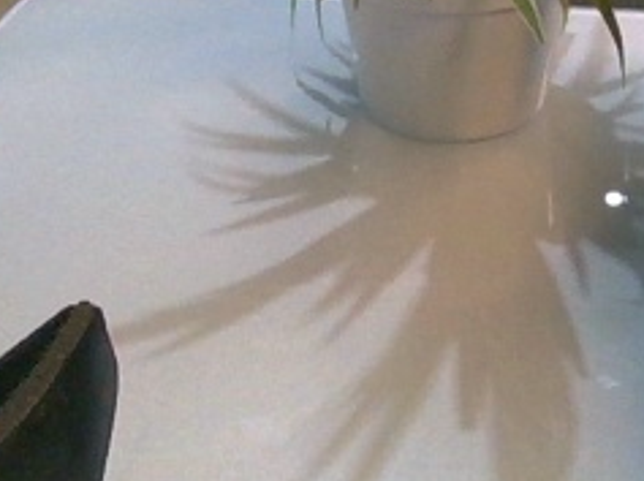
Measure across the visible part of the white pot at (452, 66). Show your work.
Actual size: about 13.0 cm
Edge pixels: (356, 64), (549, 58)
Size in the image = sqrt((549 - 356)^2 + (64 - 58)^2) = 193 px
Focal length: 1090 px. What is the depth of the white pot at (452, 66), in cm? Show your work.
Depth = focal length * actual size / size in the image = 1090 * 13.0 / 193 = 73.4 cm
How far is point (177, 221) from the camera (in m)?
0.677
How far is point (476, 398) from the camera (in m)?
0.550
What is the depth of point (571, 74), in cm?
83.2
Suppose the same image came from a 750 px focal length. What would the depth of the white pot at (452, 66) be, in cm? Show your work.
Depth = focal length * actual size / size in the image = 750 * 13.0 / 193 = 50.5 cm
